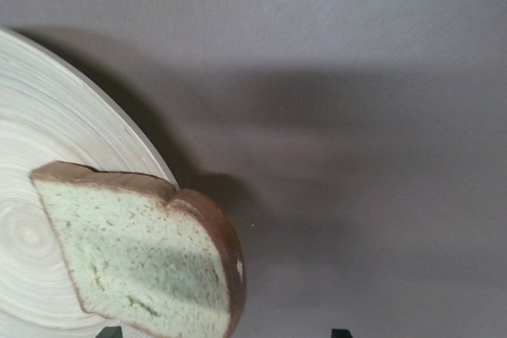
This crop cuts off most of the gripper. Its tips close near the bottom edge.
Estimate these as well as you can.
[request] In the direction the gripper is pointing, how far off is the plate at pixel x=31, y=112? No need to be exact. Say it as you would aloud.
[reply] seven centimetres
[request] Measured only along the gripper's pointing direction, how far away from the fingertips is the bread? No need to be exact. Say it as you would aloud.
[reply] five centimetres
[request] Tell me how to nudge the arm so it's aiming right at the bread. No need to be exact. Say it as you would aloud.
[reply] left by five centimetres / up by three centimetres
